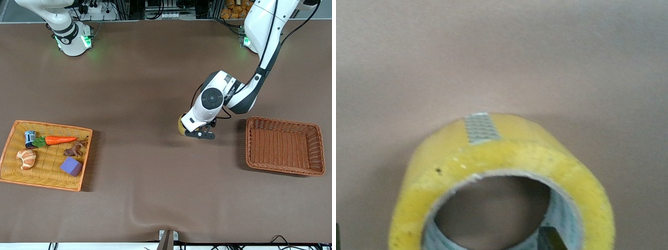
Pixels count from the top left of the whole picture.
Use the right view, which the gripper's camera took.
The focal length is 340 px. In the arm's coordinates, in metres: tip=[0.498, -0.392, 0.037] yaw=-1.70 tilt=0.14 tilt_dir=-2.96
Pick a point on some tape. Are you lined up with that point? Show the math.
Tape: pixel (440, 175)
Spot straight below the gripper: (440, 203)
Error right in the image ~ 0.002 m
Error up in the image ~ 0.040 m
Image right, in the arm's axes = (cos(yaw), sin(yaw)) = (cos(-1.70), sin(-1.70)) = (-0.129, -0.992)
Image up, in the arm's axes = (-sin(yaw), cos(yaw)) = (0.992, -0.129)
Move = error right * image right + error up * image up = 0.002 * (-0.129, -0.992) + 0.040 * (0.992, -0.129) = (0.039, -0.007) m
Goal = tip + move = (0.498, -0.392) + (0.039, -0.007) = (0.537, -0.399) m
Length of the move = sqrt(0.039**2 + (-0.007)**2) = 0.040 m
Lined up (within 0.02 m)? 0.040 >= 0.02, so no
